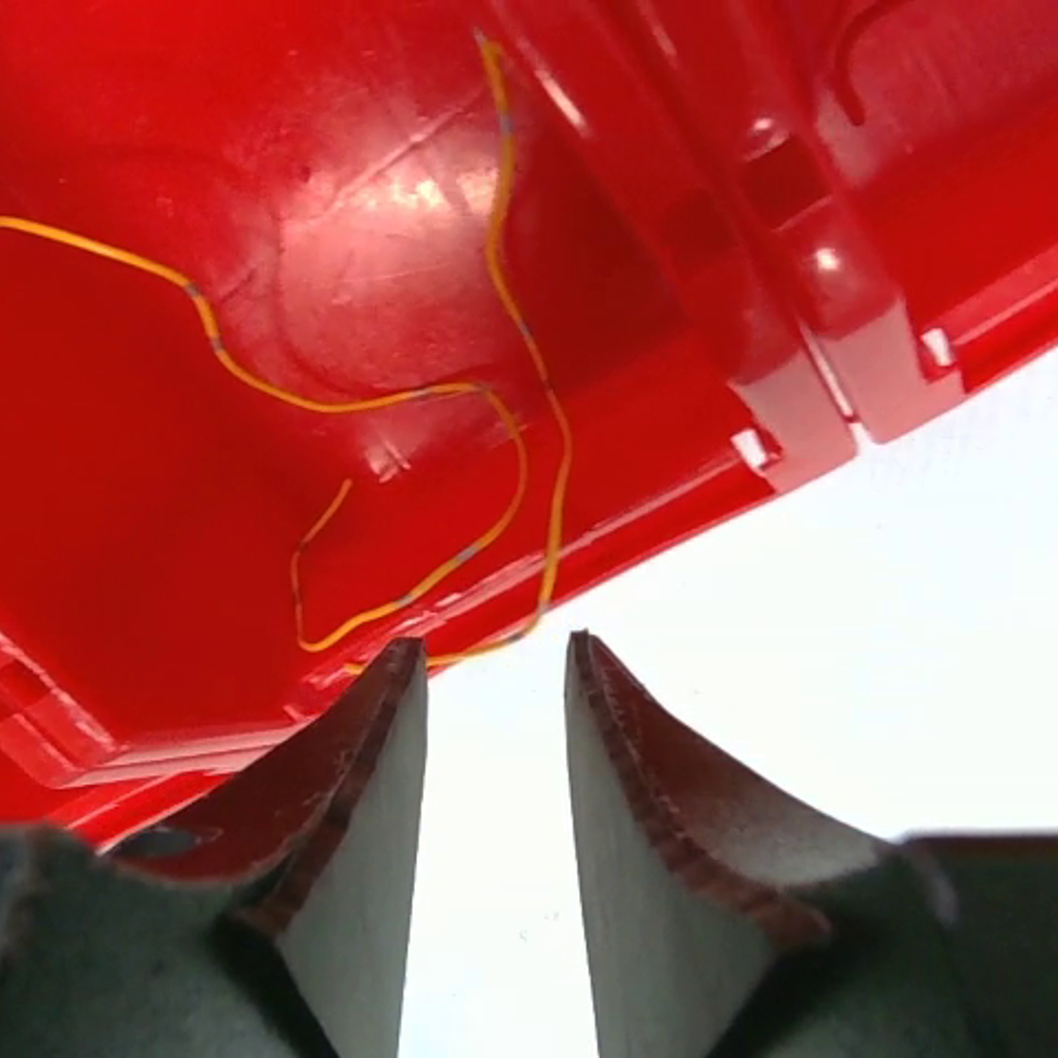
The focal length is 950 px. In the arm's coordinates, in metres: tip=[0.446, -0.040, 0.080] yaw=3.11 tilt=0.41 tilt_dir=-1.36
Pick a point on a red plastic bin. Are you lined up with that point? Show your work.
Red plastic bin: at (23, 417)
Where the gripper would land: (502, 581)
Error right in the image ≈ -0.080 m
Error up in the image ≈ 0.028 m
Image right, in the arm's axes = (cos(yaw), sin(yaw)) = (cos(3.11), sin(3.11)) = (-1.000, 0.032)
Image up, in the arm's axes = (-sin(yaw), cos(yaw)) = (-0.032, -1.000)
Move = error right × image right + error up × image up = -0.080 × (-1.000, 0.032) + 0.028 × (-0.032, -1.000) = (0.079, -0.031) m
Target = tip + move = (0.446, -0.040) + (0.079, -0.031) = (0.525, -0.071) m
Length of the move = √(0.079² + (-0.031)²) = 0.085 m
Lined up (within 0.02 m)? 0.085 ≥ 0.02, so no
